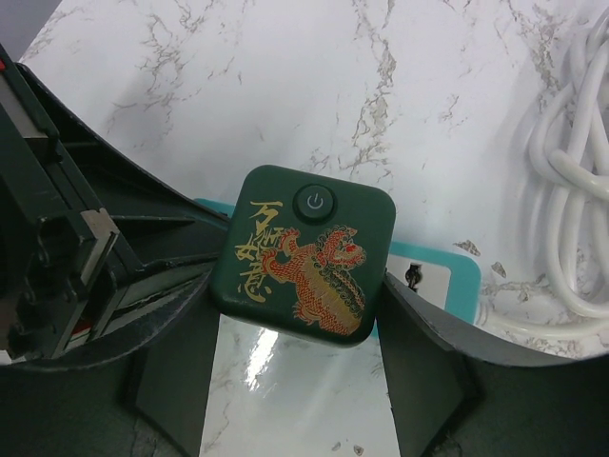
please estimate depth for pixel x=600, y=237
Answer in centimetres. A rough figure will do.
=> approx. 19 centimetres
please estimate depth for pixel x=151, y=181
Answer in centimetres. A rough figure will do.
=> approx. 16 centimetres
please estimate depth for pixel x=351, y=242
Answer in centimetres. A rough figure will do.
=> approx. 12 centimetres
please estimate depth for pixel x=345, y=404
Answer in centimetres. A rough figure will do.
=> approx. 20 centimetres
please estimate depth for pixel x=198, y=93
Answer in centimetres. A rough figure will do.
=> approx. 25 centimetres
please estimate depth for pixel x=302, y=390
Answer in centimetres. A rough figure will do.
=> approx. 20 centimetres
